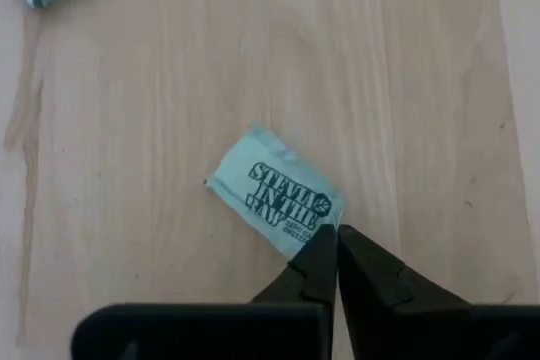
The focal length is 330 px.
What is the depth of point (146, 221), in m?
0.124
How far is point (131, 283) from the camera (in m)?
0.122
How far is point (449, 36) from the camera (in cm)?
13.0
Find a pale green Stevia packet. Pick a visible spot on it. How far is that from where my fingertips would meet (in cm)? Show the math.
Where the fingertips would meet: at (335, 237), depth ≈ 10.9 cm
Pale green Stevia packet: at (266, 183), depth ≈ 12.2 cm
Ahead = object depth - fingertip depth = 12.2 - 10.9 = 1.3 cm
Right of the fingertips ≈ -2.5 cm
Down from the fingertips ≈ -1.8 cm
Total distance = √(ahead² + right² + down²) = √(1.3² + (-2.5)² + (-1.8)²) = 3.3 cm
